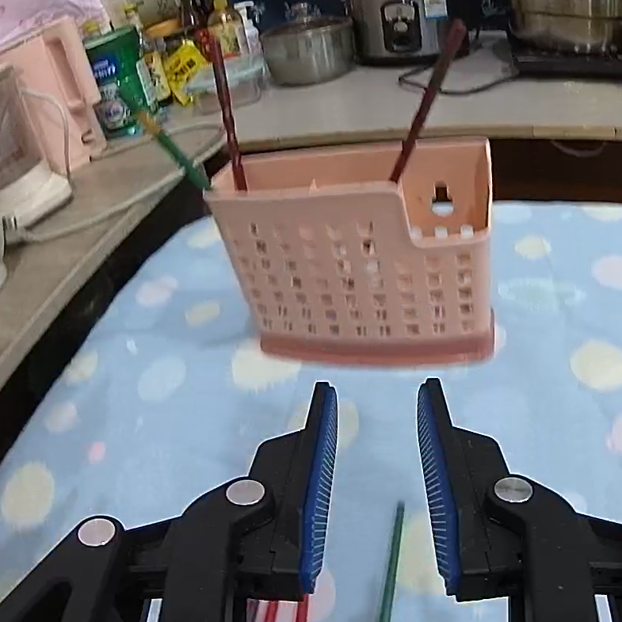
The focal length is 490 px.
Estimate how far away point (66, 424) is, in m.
0.352
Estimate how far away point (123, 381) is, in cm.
38.6
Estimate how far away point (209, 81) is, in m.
0.806
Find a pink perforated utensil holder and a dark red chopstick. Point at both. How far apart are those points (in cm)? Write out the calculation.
Pink perforated utensil holder: at (353, 269), depth: about 31.8 cm
Dark red chopstick: at (410, 139), depth: about 30.0 cm
Offset in the image plane: about 8.9 cm
Depth offset = 31.8 - 30.0 = 1.8 cm
Distance = sqrt(offset in the image plane^2 + depth offset^2) = sqrt(8.9^2 + 1.8^2) = 9.1 cm
